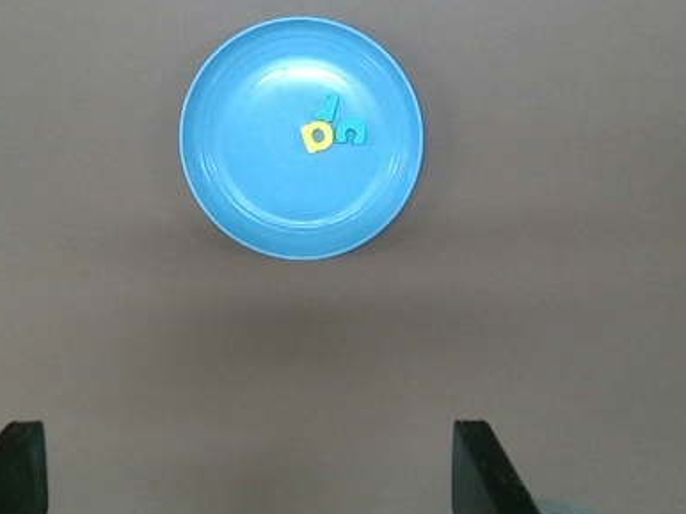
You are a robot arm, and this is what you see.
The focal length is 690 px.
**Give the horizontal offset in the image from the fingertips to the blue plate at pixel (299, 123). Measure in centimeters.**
It's 1.3 centimeters to the right.

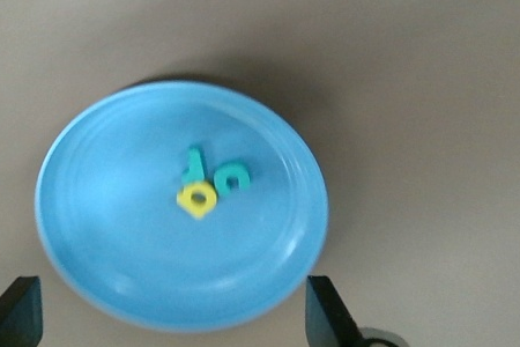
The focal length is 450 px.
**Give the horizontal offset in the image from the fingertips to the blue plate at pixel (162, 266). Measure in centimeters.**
It's 2.1 centimeters to the left.

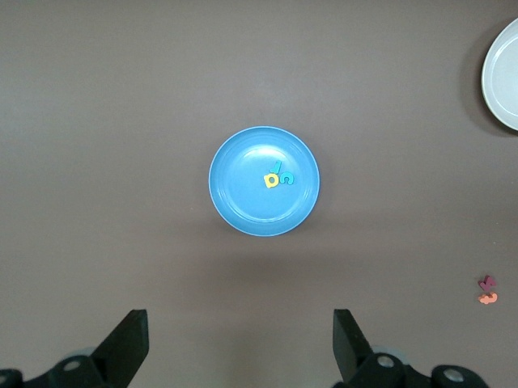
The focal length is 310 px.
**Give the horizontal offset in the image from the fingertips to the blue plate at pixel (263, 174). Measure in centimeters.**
It's 1.3 centimeters to the right.

